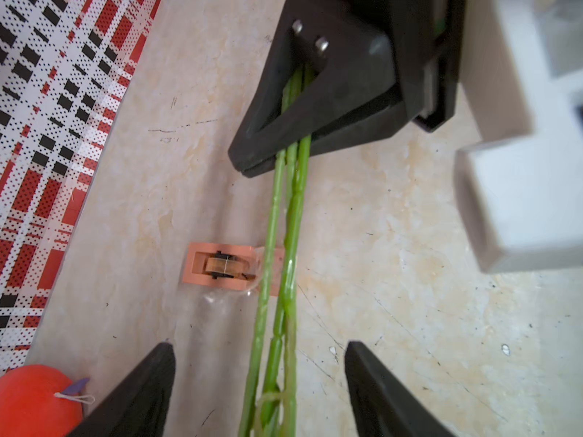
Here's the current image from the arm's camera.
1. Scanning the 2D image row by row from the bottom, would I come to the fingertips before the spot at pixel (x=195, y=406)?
No.
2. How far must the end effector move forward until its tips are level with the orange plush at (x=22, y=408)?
About 8.7 cm.
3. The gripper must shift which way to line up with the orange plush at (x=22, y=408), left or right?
Left, that's it.
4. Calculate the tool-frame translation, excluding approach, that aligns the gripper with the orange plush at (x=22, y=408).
It's 25.7 cm left and 20.8 cm down in the gripper's frame.
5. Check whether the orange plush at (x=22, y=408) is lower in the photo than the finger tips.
Yes.
